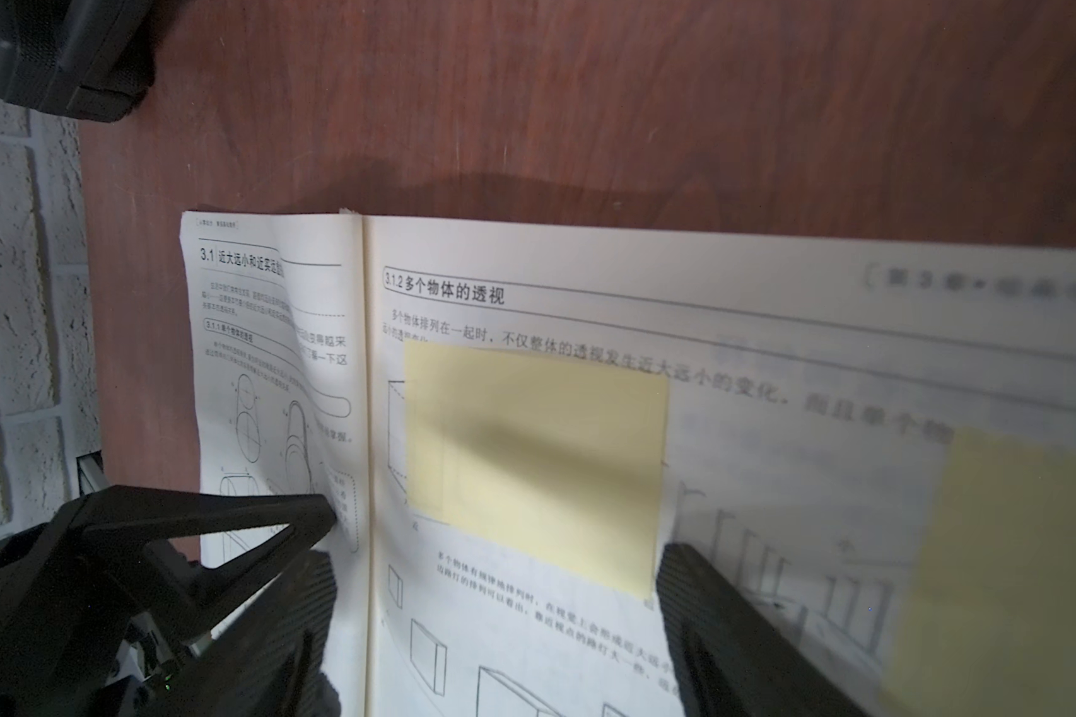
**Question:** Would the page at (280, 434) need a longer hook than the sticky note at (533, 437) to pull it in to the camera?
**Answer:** yes

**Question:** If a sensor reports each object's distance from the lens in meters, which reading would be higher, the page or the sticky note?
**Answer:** the page

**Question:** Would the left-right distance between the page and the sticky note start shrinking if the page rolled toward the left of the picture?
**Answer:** no

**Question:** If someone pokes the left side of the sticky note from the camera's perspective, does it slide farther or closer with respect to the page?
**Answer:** farther

